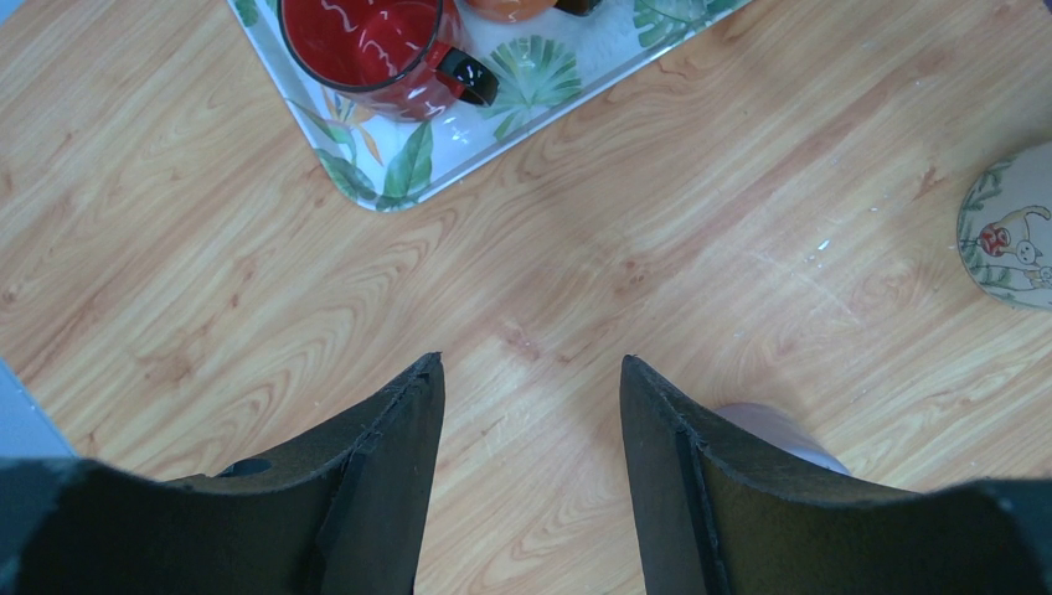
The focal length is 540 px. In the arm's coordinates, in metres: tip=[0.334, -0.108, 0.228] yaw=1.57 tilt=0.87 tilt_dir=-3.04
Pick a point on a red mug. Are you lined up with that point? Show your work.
Red mug: pixel (377, 48)
Spot straight below the gripper: (570, 321)
Offset right in the image ≈ -0.126 m
Offset up in the image ≈ 0.178 m
Image right, in the arm's axes = (cos(yaw), sin(yaw)) = (cos(1.57), sin(1.57)) = (0.001, 1.000)
Image up, in the arm's axes = (-sin(yaw), cos(yaw)) = (-1.000, 0.001)
Move = offset right · image right + offset up · image up = -0.126 · (0.001, 1.000) + 0.178 · (-1.000, 0.001) = (-0.178, -0.126) m
Target = tip + move = (0.334, -0.108) + (-0.178, -0.126) = (0.156, -0.234) m
Length of the move = √((-0.178)² + (-0.126)²) = 0.218 m
Lined up (within 0.02 m)? 0.218 ≥ 0.02, so no
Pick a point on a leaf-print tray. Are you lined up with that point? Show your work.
Leaf-print tray: pixel (557, 56)
Spot straight below the gripper: (570, 321)
Offset right in the image ≈ -0.010 m
Offset up in the image ≈ 0.175 m
Image right, in the arm's axes = (cos(yaw), sin(yaw)) = (cos(1.57), sin(1.57)) = (0.001, 1.000)
Image up, in the arm's axes = (-sin(yaw), cos(yaw)) = (-1.000, 0.001)
Move = offset right · image right + offset up · image up = -0.010 · (0.001, 1.000) + 0.175 · (-1.000, 0.001) = (-0.175, -0.010) m
Target = tip + move = (0.334, -0.108) + (-0.175, -0.010) = (0.159, -0.118) m
Length of the move = √((-0.175)² + (-0.010)²) = 0.175 m
Lined up (within 0.02 m)? 0.175 ≥ 0.02, so no
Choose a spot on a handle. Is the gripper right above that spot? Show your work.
Handle: pixel (458, 65)
Spot straight below the gripper: (570, 321)
Offset right in the image ≈ -0.056 m
Offset up in the image ≈ 0.140 m
Image right, in the arm's axes = (cos(yaw), sin(yaw)) = (cos(1.57), sin(1.57)) = (0.001, 1.000)
Image up, in the arm's axes = (-sin(yaw), cos(yaw)) = (-1.000, 0.001)
Move = offset right · image right + offset up · image up = -0.056 · (0.001, 1.000) + 0.140 · (-1.000, 0.001) = (-0.140, -0.056) m
Target = tip + move = (0.334, -0.108) + (-0.140, -0.056) = (0.194, -0.164) m
Length of the move = √((-0.140)² + (-0.056)²) = 0.151 m
Lined up (within 0.02 m)? 0.151 ≥ 0.02, so no
